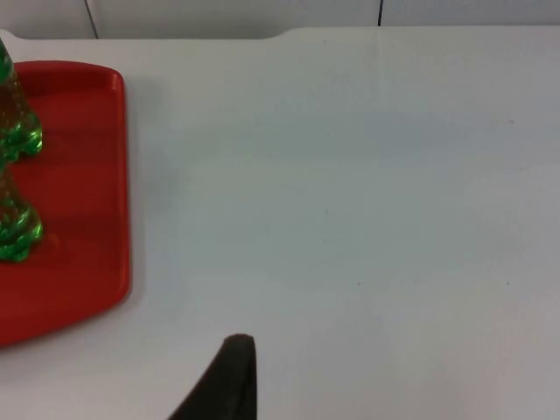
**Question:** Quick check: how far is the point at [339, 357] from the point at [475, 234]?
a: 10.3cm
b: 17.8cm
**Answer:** b

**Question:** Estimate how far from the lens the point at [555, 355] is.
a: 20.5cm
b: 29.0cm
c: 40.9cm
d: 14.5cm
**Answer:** c

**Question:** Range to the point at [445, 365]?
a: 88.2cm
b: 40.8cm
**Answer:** b

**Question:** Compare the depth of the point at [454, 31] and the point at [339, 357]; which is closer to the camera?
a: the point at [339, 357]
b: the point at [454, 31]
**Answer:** a

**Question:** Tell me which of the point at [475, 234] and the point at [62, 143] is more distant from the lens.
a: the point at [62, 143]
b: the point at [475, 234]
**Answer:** a

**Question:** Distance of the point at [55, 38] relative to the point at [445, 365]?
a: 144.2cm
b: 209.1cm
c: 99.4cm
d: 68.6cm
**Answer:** d

